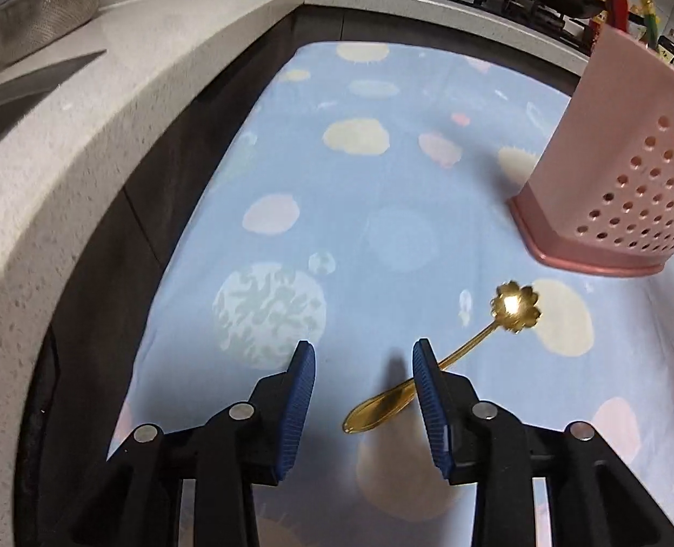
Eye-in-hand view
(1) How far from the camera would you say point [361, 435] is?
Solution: 4.8 inches
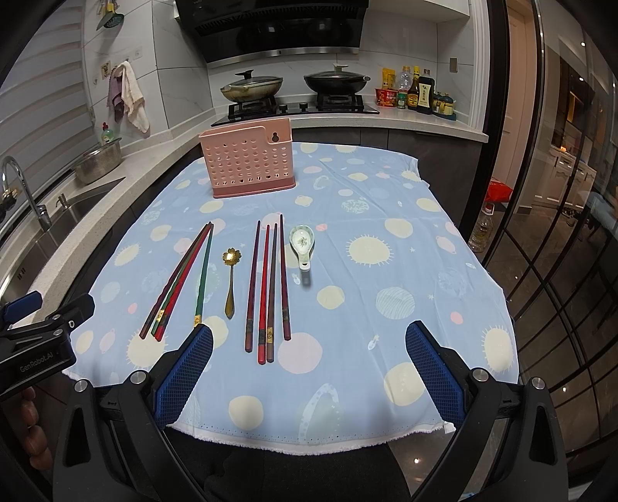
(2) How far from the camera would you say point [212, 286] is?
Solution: 12.1 inches
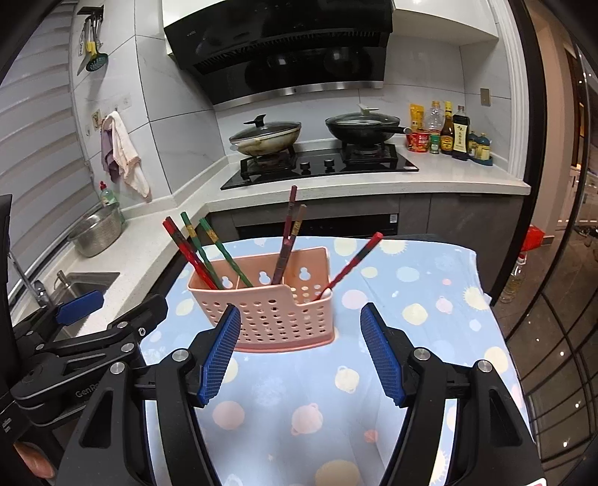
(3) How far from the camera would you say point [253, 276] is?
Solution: 13.0 inches
